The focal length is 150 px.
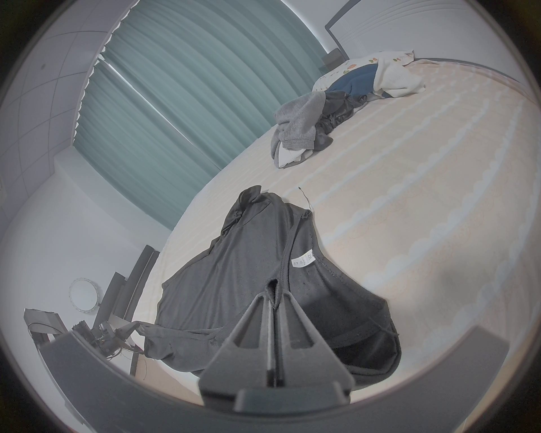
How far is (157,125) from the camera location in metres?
1.231

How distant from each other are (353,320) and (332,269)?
5.7 centimetres

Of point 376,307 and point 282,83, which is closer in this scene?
point 376,307

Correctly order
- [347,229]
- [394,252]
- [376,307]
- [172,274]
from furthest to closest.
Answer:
[172,274] → [347,229] → [394,252] → [376,307]

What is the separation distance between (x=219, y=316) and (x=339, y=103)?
0.573 m

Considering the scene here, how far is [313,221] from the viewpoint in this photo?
21.7cm

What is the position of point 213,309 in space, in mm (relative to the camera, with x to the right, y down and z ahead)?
(-103, 167, 226)

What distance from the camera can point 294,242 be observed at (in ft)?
0.686

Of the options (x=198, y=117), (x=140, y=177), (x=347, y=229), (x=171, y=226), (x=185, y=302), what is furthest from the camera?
(x=171, y=226)

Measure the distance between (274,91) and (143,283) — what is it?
2.906m

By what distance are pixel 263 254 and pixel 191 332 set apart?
0.205 metres

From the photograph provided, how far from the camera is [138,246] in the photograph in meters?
1.785

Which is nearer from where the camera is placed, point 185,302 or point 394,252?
point 394,252

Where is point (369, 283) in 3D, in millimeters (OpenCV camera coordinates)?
(97, 65, 118)

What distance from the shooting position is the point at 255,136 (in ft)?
4.756

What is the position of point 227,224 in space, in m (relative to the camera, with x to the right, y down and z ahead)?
(-0.111, 0.021, 0.369)

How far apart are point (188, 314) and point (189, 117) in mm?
1737

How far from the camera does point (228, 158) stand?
1.598 metres

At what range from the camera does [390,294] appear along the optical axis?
99 millimetres

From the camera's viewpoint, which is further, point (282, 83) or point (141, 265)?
point (141, 265)

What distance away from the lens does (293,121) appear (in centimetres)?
32.0

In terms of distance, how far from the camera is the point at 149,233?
200.8 cm

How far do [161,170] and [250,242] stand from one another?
2037mm
